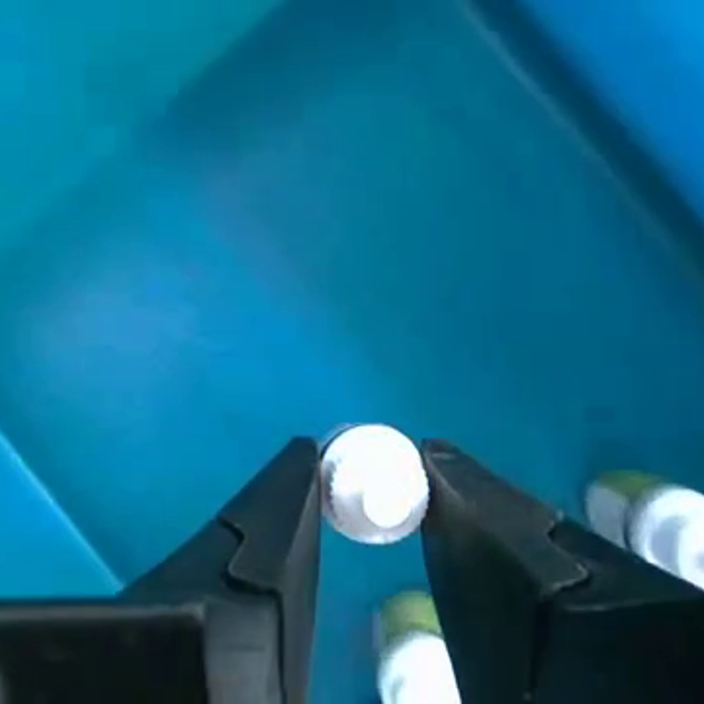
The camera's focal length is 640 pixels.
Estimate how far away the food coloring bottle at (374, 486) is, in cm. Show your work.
Physical size ≈ 1.8 cm
Edges: (374, 425), (374, 544)
Size in the image = 544 − 425 = 119 px
Distance from the camera = focal length × physical size ÷ size in the image = 640 × 1.8 ÷ 119 = 9.7 cm
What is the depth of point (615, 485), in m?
0.152
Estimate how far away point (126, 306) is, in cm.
16.9
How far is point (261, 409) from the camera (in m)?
0.167
